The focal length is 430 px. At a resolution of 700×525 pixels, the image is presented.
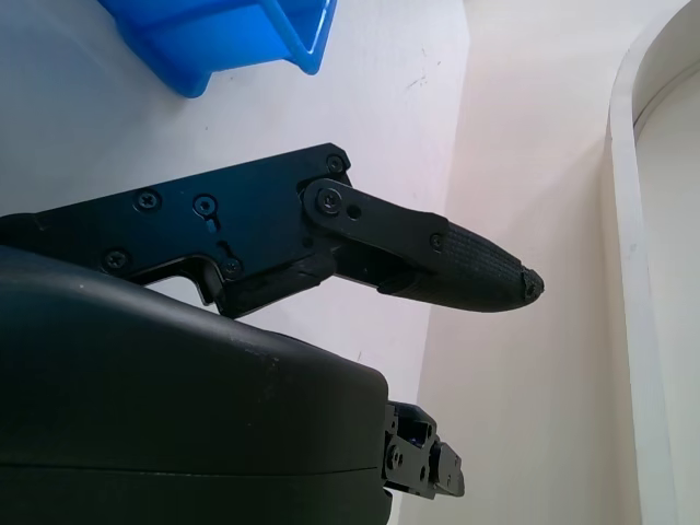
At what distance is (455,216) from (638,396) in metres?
0.450

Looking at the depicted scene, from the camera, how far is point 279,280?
0.087 m

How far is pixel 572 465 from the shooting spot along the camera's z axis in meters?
0.585

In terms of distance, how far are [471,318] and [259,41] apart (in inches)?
25.40

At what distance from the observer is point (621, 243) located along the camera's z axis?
0.538 meters

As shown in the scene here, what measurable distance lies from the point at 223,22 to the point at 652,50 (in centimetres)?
77.4

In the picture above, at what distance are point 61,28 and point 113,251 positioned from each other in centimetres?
13.4

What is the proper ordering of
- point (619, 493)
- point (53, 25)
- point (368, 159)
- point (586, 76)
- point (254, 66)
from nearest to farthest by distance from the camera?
point (53, 25) < point (254, 66) < point (368, 159) < point (619, 493) < point (586, 76)

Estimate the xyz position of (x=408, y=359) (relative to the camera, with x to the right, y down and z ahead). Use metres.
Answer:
(0.054, 0.105, 0.474)

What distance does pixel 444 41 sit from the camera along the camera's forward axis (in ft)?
1.885

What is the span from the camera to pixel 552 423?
0.618m

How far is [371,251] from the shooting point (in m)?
0.095

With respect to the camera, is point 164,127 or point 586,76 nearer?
point 164,127

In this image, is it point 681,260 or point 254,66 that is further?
point 681,260

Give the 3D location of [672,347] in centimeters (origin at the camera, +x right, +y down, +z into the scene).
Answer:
(44.5, 11.9, 60.5)

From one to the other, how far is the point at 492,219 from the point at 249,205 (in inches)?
30.01

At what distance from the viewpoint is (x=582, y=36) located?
0.878 meters

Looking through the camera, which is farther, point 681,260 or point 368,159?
point 681,260

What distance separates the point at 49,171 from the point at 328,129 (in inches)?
7.89

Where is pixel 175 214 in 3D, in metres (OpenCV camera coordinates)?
(-0.034, -0.009, 0.080)

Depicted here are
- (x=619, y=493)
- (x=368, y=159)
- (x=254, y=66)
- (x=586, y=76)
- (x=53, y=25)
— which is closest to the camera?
(x=53, y=25)

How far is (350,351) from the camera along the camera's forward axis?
0.356m

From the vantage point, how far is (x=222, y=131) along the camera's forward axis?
8.94 inches
